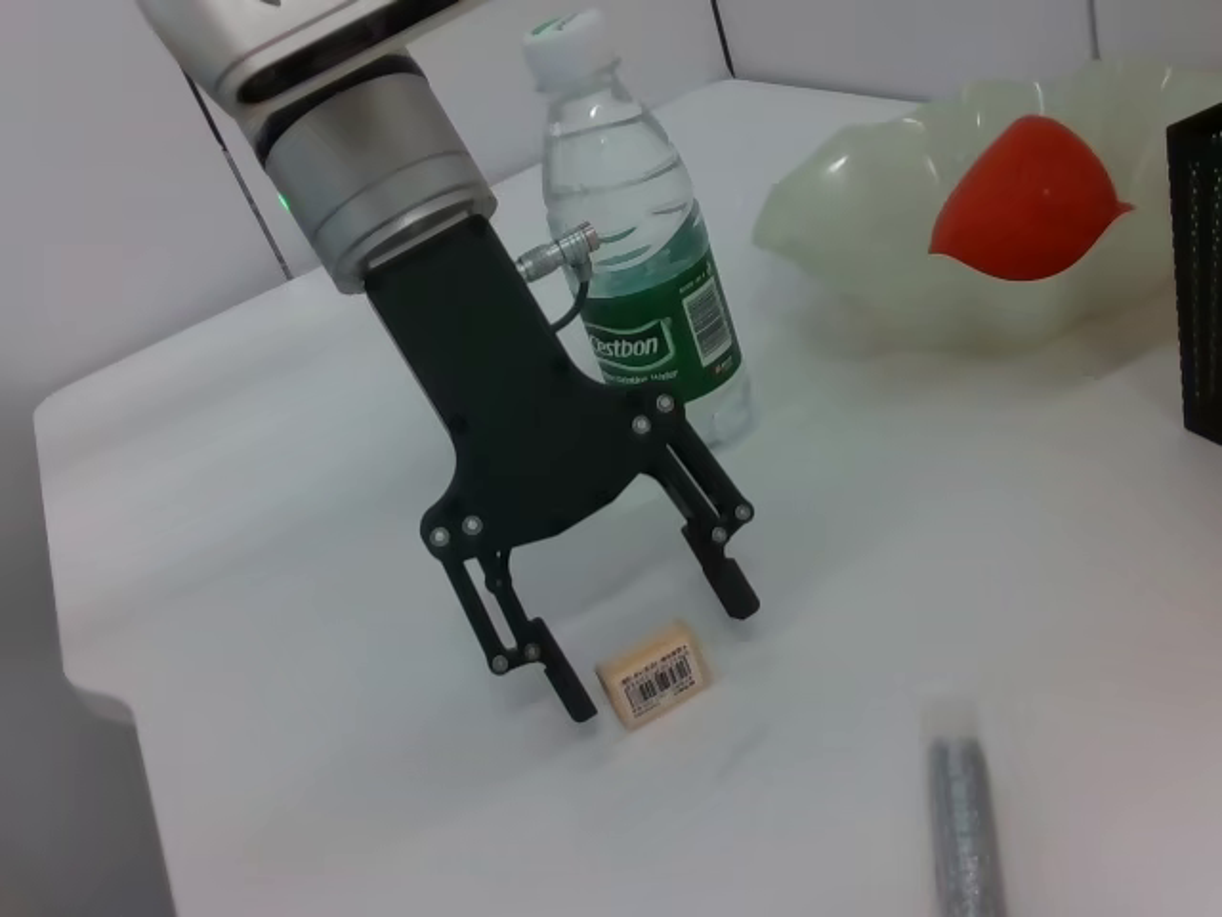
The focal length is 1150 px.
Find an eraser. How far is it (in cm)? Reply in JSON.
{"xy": [650, 669], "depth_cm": 36.1}
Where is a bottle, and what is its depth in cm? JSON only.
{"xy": [632, 247], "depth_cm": 44.3}
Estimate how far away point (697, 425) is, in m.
0.481
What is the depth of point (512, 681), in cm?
40.7
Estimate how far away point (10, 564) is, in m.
0.834
